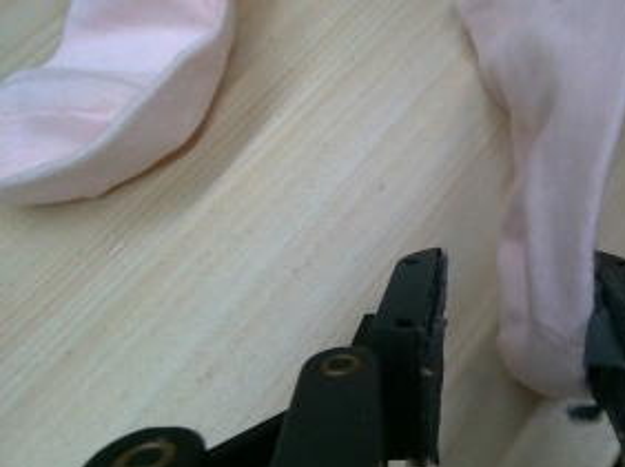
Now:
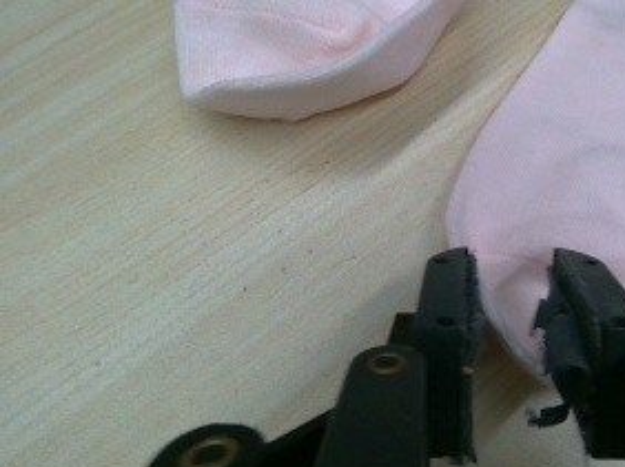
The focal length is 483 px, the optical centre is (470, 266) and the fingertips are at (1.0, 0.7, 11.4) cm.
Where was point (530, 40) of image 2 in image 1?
[309, 74]
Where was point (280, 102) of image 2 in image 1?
[66, 186]
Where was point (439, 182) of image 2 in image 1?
[234, 221]
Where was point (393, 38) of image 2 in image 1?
[141, 111]
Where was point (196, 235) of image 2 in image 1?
[18, 317]
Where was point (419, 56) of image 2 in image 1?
[193, 116]
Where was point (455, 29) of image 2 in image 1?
[237, 82]
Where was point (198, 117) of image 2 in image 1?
[12, 212]
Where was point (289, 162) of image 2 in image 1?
[98, 234]
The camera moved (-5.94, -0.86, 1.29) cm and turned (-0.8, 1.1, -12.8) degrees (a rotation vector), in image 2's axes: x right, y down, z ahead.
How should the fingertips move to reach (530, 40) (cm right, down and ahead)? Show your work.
In image 1: (309, 74)
Lens distortion: small
With the camera's turn undone = (309, 74) rotated by (0.8, -1.1, 12.8) degrees = (346, 33)
Disparity in x = 346 - 530 = -184 px
Pixels from centre = 346 - 470 = -124 px
Depth = (focal length * move right - pixels from centre * move ahead) / disparity = (483 * (-5.94) - (-124) * 1.29) / (-184) = (-2869.02 - (-159.96)) / (-184) = -2709.06 / (-184) = 14.7 cm
Right of the camera = (x - centre x) * depth / focal length = (530 - 470) * 14.7 / 483 = 1.8 cm
Down from the camera = (y - centre y) * depth / focal length = (40 - 266) * 14.7 / 483 = -6.9 cm
Offset = (right, down, depth) - fingertips = (1.8, -6.9, 14.7) - (1.0, 0.7, 11.4) = (0.8, -7.6, 3.3) cm
Would closing now pinch that exact spot? no
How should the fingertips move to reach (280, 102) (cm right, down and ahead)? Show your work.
In image 1: (66, 186)
Lens distortion: small
With the camera's turn undone = (66, 186) rotated by (0.8, -1.1, 12.8) degrees = (78, 87)
Disparity in x = 78 - 280 = -202 px
Pixels from centre = 78 - 470 = -392 px
Depth = (focal length * move right - pixels from centre * move ahead) / disparity = (483 * (-5.94) - (-392) * 1.29) / (-202) = (-2869.02 - (-505.68)) / (-202) = -2363.34 / (-202) = 11.7 cm
Right of the camera = (x - centre x) * depth / focal length = (280 - 470) * 11.7 / 483 = -4.6 cm
Down from the camera = (y - centre y) * depth / focal length = (102 - 266) * 11.7 / 483 = -4.0 cm
Offset = (right, down, depth) - fingertips = (-4.6, -4.0, 11.7) - (1.0, 0.7, 11.4) = (-5.6, -4.7, 0.3) cm
Would closing now pinch that exact spot? no
